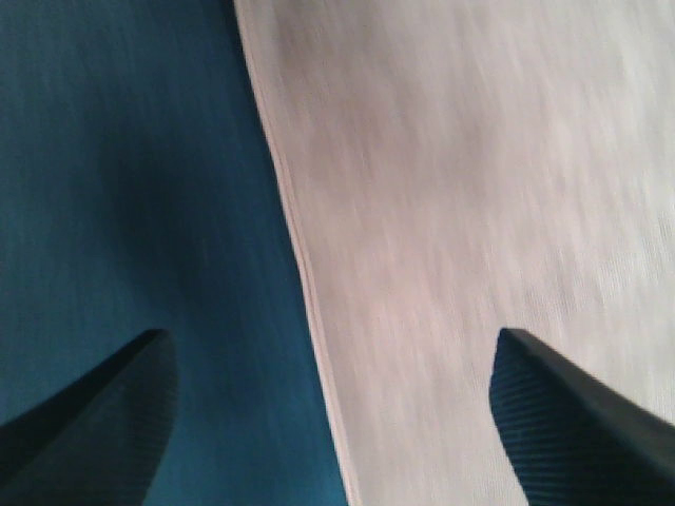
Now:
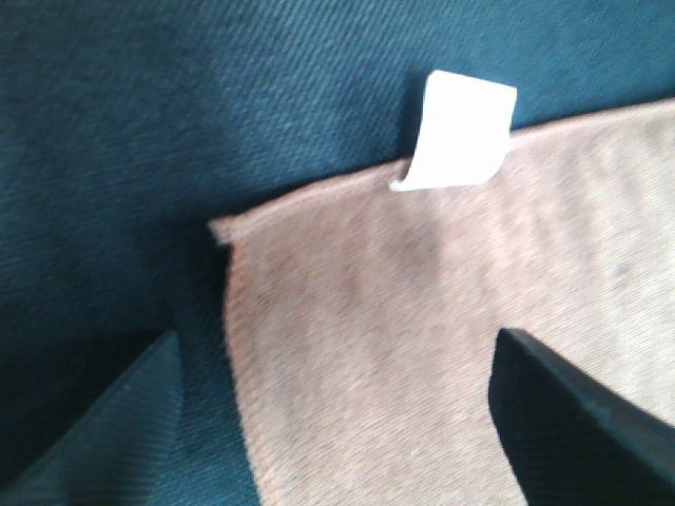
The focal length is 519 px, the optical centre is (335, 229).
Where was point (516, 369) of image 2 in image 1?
on the gripper
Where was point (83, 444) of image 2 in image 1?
on the gripper
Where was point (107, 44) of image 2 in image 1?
out of view
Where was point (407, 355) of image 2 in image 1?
[415, 49]
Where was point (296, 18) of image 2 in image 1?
out of view
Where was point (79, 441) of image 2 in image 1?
on the gripper
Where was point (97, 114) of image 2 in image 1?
out of view
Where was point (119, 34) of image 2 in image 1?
out of view
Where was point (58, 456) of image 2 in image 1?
on the gripper
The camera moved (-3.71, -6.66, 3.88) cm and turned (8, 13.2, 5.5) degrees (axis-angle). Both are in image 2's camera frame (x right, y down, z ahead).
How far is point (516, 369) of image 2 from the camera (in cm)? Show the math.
In image 1: it moves with the camera, so can't triangulate
Estimated depth ≈ 10.7 cm
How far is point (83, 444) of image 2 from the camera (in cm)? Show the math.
In image 1: it moves with the camera, so can't triangulate
Estimated depth ≈ 7.7 cm
